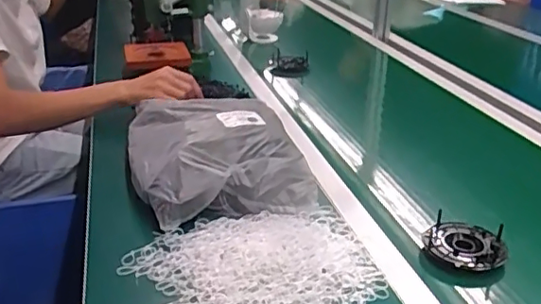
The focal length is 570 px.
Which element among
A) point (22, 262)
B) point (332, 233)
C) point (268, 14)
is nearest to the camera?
point (332, 233)

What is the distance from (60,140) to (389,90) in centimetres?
95.8

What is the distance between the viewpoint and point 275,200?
2.615ft

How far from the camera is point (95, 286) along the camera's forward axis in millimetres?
664

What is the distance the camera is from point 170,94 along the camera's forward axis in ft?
3.536

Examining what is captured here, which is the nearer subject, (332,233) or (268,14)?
(332,233)

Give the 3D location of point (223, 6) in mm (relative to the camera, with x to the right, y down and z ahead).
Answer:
(-214, -668, 2615)

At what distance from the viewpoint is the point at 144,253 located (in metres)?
0.716

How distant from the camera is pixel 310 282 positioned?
2.145 ft

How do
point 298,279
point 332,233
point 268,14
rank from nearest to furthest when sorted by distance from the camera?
point 298,279
point 332,233
point 268,14

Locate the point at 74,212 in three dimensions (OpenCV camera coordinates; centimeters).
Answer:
(-39.5, 12.3, 115.1)

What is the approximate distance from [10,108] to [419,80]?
3.523 feet

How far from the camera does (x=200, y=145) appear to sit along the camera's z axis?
824mm

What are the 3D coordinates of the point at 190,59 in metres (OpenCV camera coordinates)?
(-0.192, -0.222, 1.376)

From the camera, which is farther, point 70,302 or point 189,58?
point 189,58

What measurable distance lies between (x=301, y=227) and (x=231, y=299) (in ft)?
0.523

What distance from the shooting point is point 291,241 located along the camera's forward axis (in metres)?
0.711

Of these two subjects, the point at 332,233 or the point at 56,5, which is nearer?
the point at 332,233

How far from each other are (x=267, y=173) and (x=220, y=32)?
1951 mm

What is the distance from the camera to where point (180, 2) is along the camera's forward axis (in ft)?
4.310

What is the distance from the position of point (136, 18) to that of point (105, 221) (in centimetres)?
99.8

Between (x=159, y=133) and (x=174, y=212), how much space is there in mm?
194

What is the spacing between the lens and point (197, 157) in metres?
0.808
